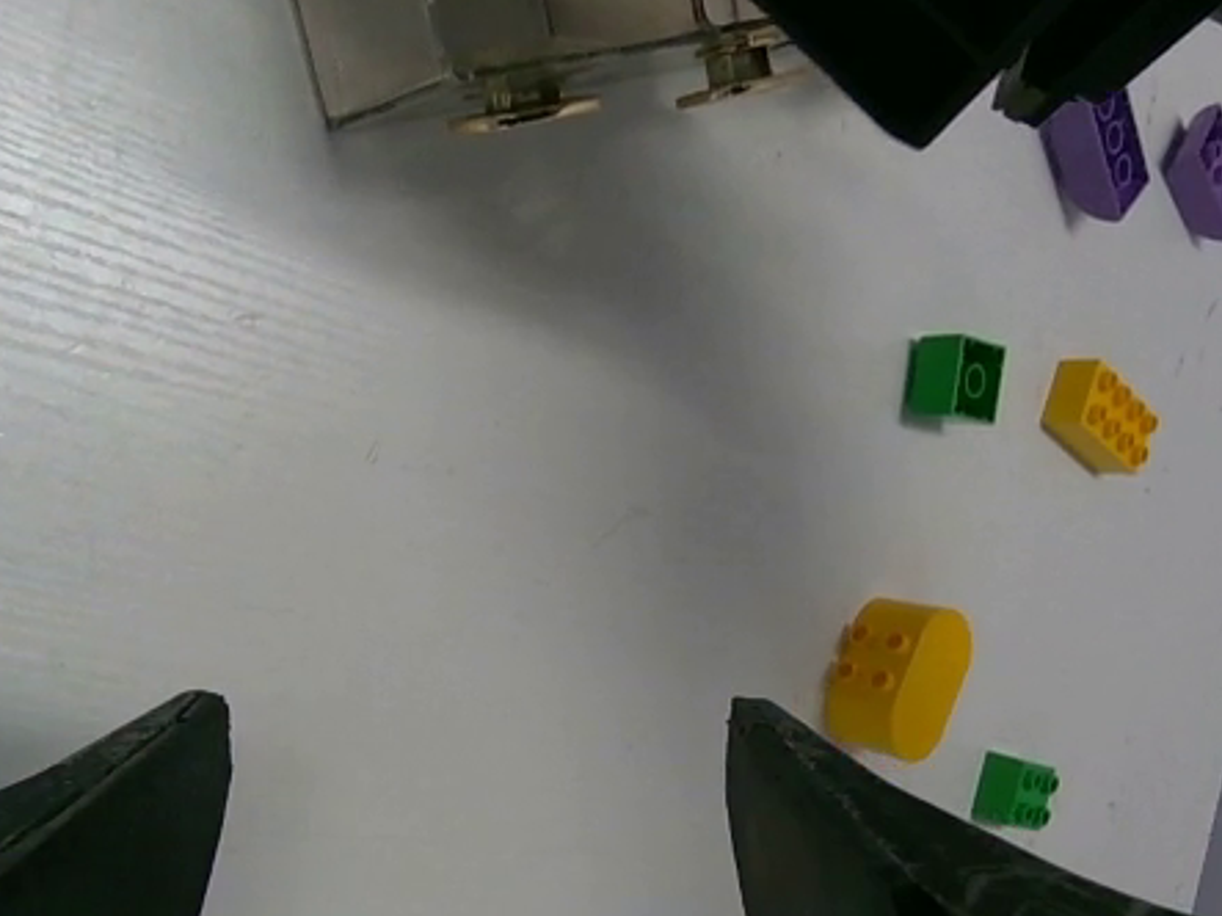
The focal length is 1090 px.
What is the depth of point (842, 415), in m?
0.415
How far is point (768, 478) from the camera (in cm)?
39.6
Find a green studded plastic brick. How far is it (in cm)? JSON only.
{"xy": [958, 368], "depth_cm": 41.8}
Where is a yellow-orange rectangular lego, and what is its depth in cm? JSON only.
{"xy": [1093, 415], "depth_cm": 48.7}
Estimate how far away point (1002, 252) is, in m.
0.462
